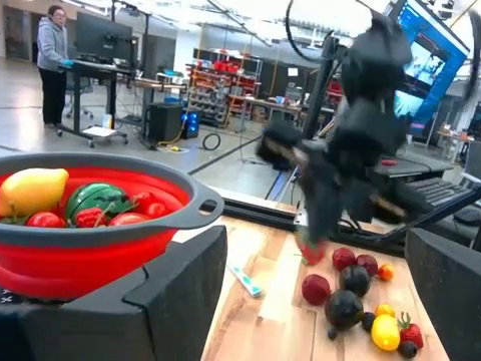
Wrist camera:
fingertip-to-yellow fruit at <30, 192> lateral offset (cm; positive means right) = -24
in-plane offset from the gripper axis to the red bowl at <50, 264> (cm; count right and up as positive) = [-17, -7]
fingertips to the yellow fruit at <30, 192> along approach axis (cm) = 17
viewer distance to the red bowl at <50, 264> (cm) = 21
